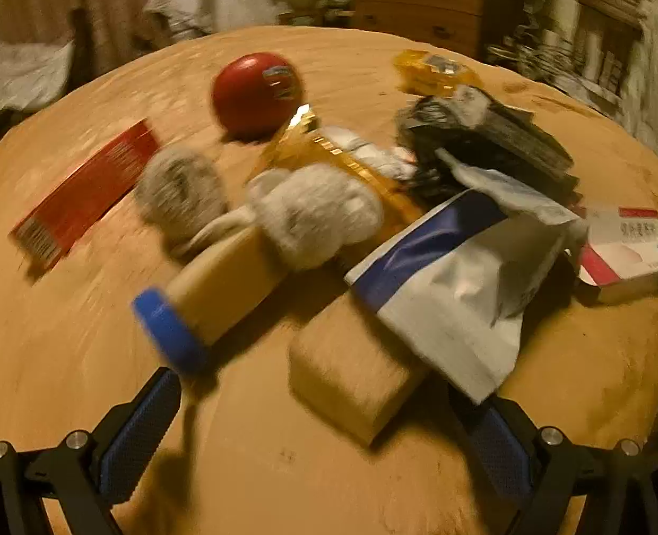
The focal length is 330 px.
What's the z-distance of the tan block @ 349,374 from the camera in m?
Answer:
0.098 metres
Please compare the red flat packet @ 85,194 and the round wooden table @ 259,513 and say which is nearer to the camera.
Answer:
The round wooden table
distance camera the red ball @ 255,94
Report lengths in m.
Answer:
0.216 metres
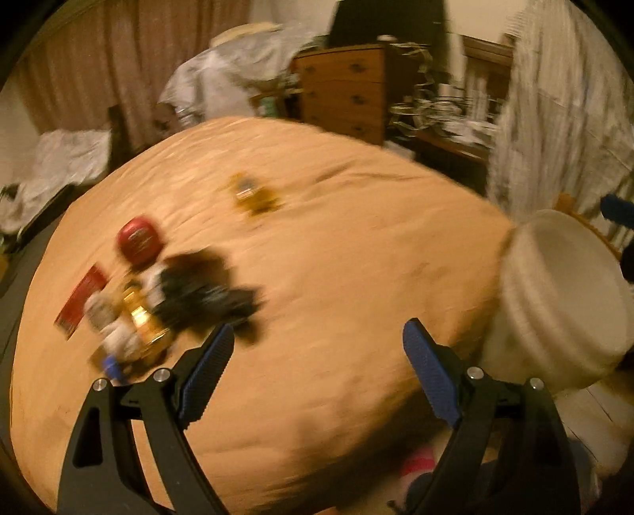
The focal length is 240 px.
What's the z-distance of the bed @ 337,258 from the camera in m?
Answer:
0.262 metres
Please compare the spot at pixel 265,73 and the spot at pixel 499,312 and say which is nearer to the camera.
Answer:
The spot at pixel 499,312
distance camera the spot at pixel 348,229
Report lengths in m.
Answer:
0.291 metres
